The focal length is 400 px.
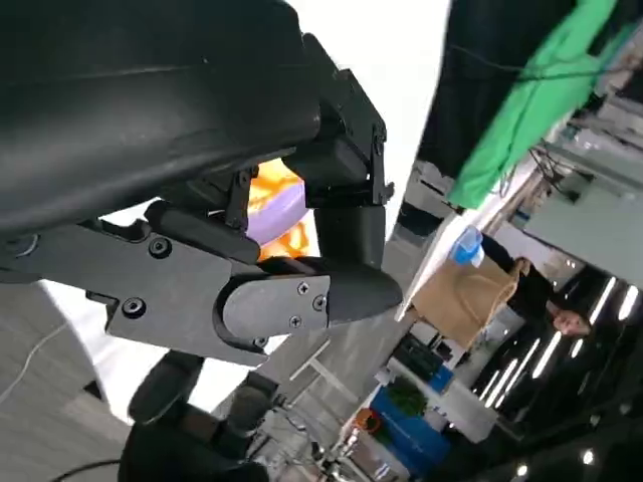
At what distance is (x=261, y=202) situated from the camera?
41.1 cm

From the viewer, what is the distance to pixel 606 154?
4.141 feet

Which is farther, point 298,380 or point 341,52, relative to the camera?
point 298,380

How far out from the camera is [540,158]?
137.1 cm

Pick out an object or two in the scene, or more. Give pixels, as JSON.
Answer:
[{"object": "person", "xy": [548, 301]}]

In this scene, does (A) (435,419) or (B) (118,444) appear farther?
(A) (435,419)

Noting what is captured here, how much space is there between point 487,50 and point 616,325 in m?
4.981

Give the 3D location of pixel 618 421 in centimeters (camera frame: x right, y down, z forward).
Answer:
(264.4, 163.0, 354.7)

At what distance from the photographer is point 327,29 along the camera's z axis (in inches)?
13.58

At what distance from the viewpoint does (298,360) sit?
10.834 ft

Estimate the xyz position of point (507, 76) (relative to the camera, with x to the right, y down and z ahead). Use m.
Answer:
(0.316, -0.291, 0.686)

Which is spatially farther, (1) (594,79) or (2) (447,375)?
(2) (447,375)

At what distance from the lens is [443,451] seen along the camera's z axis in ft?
17.530

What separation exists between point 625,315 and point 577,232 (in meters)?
4.247

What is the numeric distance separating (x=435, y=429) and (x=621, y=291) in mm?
2952

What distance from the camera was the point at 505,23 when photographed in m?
0.635

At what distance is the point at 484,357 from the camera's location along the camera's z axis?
5.626m

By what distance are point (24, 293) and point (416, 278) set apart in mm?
1113
